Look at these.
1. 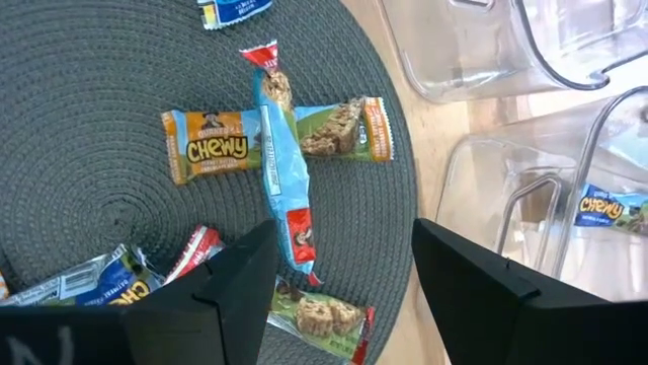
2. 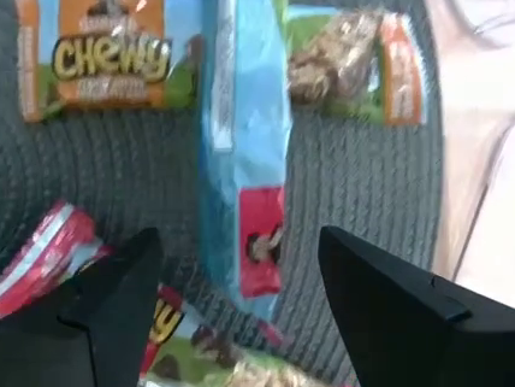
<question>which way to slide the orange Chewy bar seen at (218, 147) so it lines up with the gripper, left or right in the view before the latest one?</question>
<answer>right</answer>
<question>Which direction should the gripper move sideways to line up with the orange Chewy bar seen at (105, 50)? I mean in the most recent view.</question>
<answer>left</answer>
